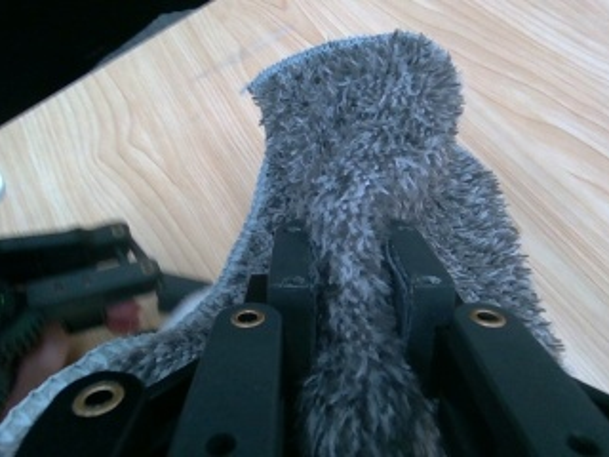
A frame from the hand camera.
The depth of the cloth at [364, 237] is 3.8 inches.
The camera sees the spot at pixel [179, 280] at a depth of 7.2 inches.
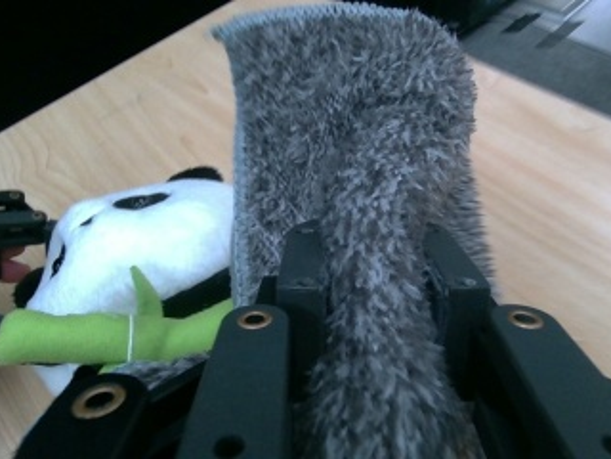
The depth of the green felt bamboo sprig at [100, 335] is 5.3 inches.
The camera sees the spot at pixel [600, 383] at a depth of 2.2 inches.
